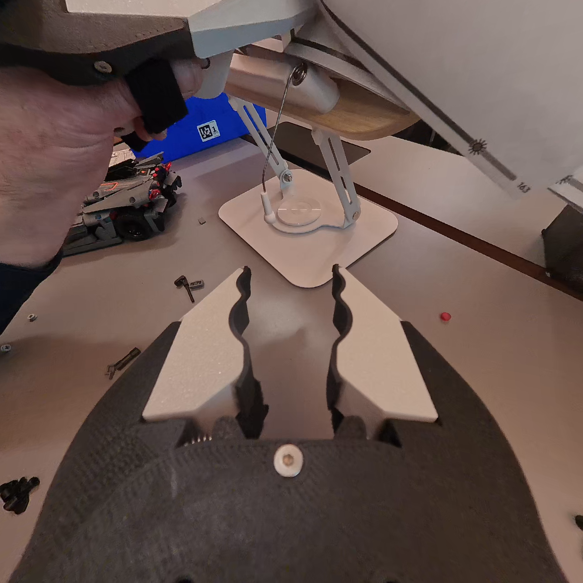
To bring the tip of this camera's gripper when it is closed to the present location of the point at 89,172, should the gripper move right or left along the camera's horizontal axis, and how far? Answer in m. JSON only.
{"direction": "left", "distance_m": 0.124}

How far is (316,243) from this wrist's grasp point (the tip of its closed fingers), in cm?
16.4

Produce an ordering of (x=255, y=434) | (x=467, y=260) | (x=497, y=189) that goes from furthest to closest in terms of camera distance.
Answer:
(x=497, y=189) → (x=467, y=260) → (x=255, y=434)

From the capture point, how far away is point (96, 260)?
348 mm

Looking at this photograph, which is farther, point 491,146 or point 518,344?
point 518,344

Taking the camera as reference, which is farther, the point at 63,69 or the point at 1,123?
the point at 1,123

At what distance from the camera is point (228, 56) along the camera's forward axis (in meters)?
0.125

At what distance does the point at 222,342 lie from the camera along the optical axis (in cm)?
8.2

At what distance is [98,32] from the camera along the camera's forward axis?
89 mm

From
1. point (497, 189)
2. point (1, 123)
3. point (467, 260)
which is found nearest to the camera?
point (1, 123)

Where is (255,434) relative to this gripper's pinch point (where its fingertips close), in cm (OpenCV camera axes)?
(-2.9, 12.6, 3.9)

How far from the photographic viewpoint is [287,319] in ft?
0.823

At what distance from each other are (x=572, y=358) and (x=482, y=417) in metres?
0.220

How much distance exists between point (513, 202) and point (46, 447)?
0.553 metres

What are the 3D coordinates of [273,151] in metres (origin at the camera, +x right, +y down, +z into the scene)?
(-0.025, -0.194, 0.339)

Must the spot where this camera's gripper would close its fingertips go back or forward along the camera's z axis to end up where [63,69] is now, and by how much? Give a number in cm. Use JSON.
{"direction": "back", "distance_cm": 6.0}

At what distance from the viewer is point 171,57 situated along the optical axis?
0.105 meters

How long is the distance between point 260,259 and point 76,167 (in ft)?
0.626

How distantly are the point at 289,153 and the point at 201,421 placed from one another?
50.4cm

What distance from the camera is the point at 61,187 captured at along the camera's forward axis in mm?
149

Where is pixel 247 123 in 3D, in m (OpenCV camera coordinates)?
(-0.054, -0.204, 0.296)

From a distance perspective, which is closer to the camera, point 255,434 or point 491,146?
point 491,146

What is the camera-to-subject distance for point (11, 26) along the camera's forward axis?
83 millimetres

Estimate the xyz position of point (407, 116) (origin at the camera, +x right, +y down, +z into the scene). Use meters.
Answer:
(0.058, -0.088, 0.123)

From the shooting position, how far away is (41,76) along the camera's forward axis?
105 mm

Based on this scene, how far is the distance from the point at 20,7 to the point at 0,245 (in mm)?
143

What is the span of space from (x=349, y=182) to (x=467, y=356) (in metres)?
0.197
